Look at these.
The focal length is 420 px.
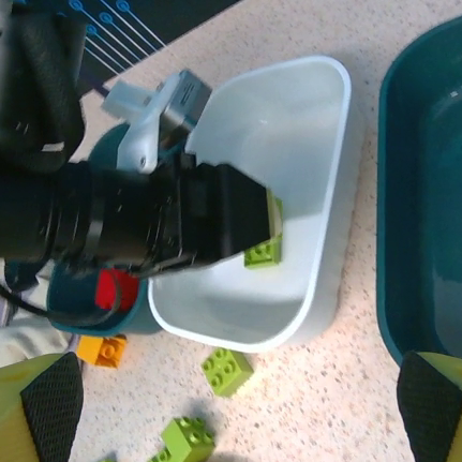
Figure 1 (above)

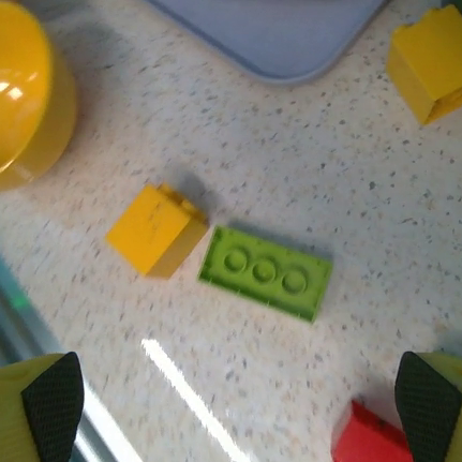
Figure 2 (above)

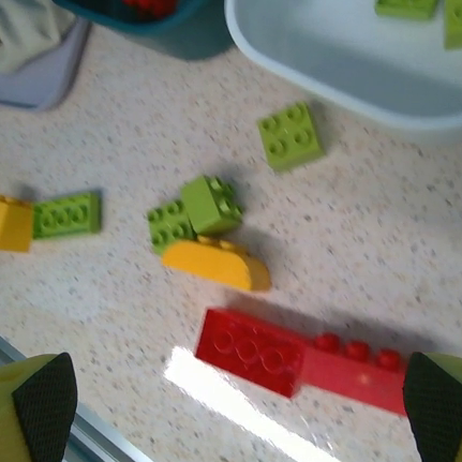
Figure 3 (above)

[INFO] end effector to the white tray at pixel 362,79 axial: 19.5 centimeters
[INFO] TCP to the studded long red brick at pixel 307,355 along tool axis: 9.3 centimeters
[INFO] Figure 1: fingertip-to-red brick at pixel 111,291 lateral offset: 13.4 centimeters to the left
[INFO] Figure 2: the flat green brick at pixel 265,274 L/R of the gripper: right
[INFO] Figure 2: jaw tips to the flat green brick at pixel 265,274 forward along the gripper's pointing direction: 11.3 centimeters
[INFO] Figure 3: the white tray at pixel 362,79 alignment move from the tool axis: 7.5 centimeters to the right and 3.6 centimeters up
